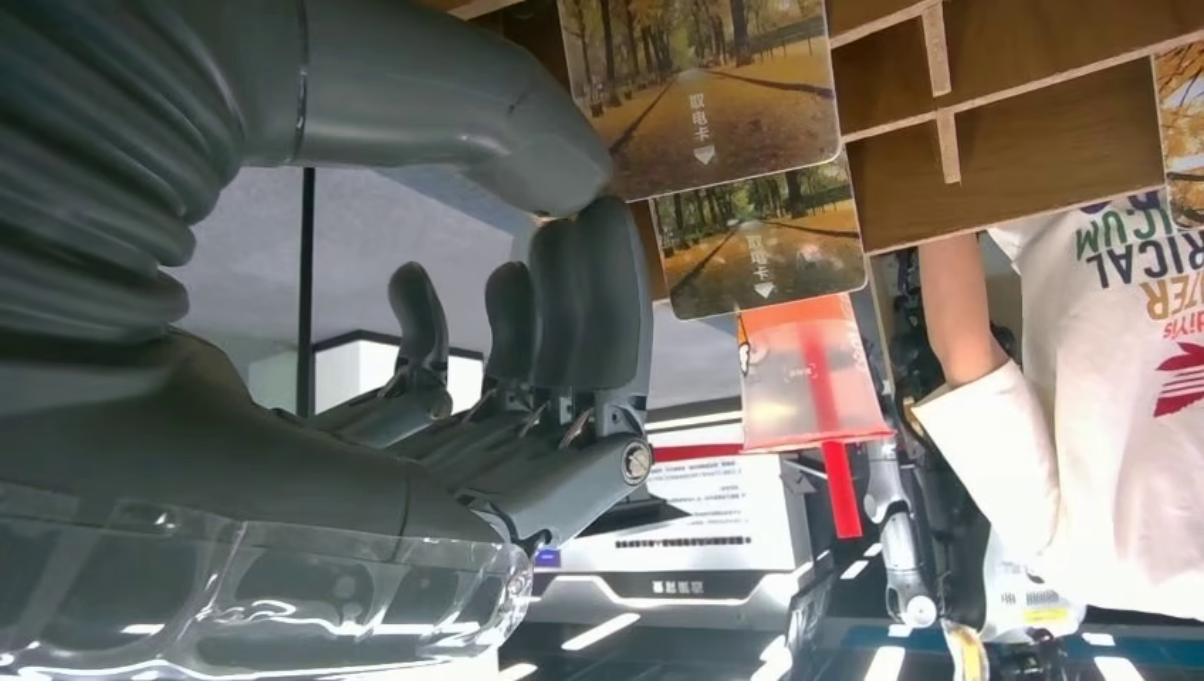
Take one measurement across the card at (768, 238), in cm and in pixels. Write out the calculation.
Real size ≈ 5.3 cm
Edges: (661, 260), (856, 221)
Size in pixels = √((856 − 661)² + (260 − 221)²) = 199 px
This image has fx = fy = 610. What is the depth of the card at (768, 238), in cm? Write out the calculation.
Depth = focal length × real size ÷ size in pixels = 610 × 5.3 ÷ 199 = 16.2 cm
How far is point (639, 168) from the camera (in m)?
0.14
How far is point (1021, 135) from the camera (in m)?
0.14
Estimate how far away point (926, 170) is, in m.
0.15
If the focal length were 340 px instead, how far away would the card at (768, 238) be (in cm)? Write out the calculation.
Depth = focal length × real size ÷ size in pixels = 340 × 5.3 ÷ 199 = 9.1 cm
